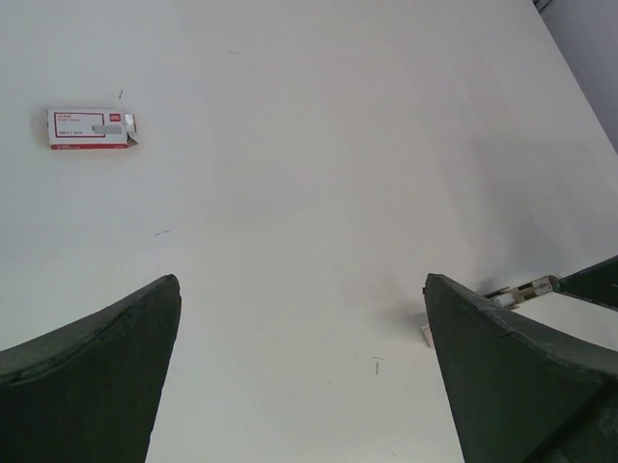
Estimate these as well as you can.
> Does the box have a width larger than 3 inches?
No.
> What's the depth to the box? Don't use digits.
Sixteen inches.
